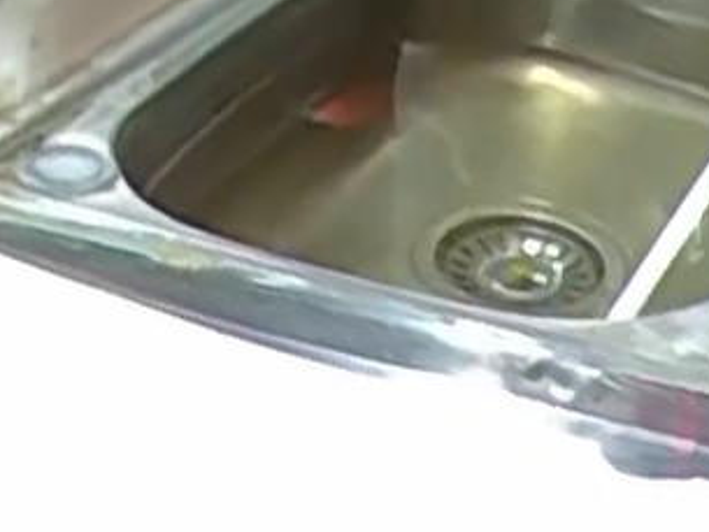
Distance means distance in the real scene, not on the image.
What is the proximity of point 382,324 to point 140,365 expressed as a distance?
0.088 m

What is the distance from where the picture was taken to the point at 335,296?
0.558m

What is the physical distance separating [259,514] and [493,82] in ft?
1.398

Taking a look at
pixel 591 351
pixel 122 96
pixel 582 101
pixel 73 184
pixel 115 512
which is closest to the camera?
pixel 591 351

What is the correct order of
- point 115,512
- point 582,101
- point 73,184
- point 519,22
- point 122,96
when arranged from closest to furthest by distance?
point 115,512 < point 73,184 < point 122,96 < point 582,101 < point 519,22

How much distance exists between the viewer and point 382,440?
20.84 inches

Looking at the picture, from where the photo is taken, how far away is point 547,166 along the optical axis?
0.946m

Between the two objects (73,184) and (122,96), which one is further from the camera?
(122,96)

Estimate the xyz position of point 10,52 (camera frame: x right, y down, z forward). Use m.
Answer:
(-0.153, -0.095, 0.731)

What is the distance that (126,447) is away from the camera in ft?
1.894

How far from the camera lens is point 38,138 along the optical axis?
0.689m

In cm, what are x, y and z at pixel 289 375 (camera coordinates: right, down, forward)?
(-2.2, 3.7, 53.5)

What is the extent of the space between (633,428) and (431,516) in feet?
0.253

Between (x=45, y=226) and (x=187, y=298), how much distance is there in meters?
0.072

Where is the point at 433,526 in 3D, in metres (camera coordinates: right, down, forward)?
(0.026, 0.087, 0.529)

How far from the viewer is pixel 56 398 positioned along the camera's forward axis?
58.4cm

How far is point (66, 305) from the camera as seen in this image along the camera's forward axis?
572 mm

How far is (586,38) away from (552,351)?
53.3cm

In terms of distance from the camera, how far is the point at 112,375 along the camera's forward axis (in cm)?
57.0

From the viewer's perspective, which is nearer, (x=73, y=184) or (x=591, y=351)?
(x=591, y=351)

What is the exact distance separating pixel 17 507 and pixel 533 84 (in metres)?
0.430

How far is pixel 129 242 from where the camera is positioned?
580mm
